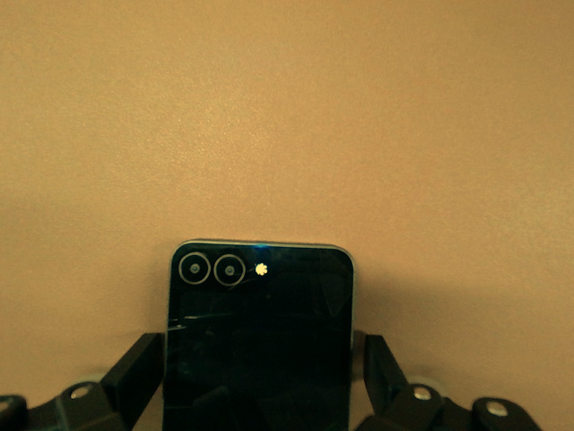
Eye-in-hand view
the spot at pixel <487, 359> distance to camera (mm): 151
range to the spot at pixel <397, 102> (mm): 153
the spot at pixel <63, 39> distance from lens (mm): 151
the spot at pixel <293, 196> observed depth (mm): 152
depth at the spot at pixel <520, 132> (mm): 154
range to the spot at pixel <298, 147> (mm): 152
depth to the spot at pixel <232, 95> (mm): 152
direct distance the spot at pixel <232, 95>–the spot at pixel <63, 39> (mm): 78
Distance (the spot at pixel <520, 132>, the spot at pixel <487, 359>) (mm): 102
